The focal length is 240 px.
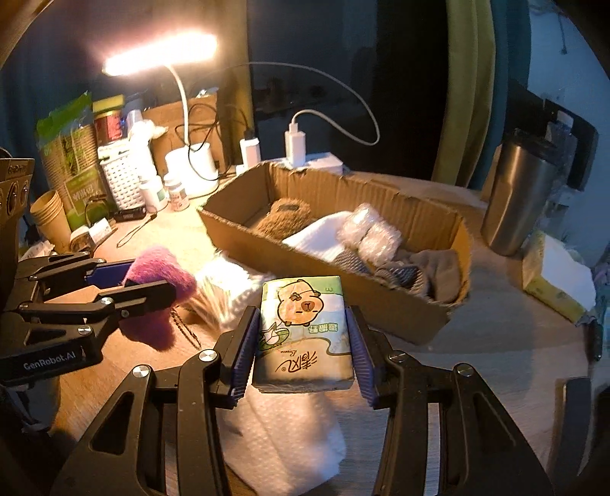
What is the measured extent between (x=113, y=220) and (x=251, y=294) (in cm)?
34.4

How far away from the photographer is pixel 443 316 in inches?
5.15

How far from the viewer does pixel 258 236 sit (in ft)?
0.604

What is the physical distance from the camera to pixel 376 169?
2.632ft

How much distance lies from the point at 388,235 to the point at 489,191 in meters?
0.208

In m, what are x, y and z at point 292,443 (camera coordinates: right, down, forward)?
(-0.006, 0.125, 0.114)

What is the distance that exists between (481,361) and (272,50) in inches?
31.96

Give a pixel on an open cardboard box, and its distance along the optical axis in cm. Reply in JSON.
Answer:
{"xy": [412, 312], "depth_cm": 14.6}

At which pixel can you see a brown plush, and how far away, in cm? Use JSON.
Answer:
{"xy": [282, 221], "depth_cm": 25.1}

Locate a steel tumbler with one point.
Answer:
(522, 202)

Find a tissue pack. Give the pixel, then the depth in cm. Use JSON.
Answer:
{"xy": [302, 327], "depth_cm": 10.8}

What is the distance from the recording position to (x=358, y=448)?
0.117 metres

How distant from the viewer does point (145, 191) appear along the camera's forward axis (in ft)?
1.067

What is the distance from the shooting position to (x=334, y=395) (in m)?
0.151

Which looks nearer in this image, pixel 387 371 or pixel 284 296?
pixel 387 371

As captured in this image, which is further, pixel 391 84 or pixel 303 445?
pixel 391 84

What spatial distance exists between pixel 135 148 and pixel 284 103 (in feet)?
1.413

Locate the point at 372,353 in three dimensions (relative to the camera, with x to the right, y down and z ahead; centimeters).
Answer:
(2.6, 3.8, 7.9)

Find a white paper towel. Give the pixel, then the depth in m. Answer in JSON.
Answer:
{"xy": [282, 431], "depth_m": 0.120}

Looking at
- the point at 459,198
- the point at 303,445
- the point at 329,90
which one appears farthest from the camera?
the point at 329,90

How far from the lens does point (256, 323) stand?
4.27 inches

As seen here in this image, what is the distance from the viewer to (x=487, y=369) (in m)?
0.141
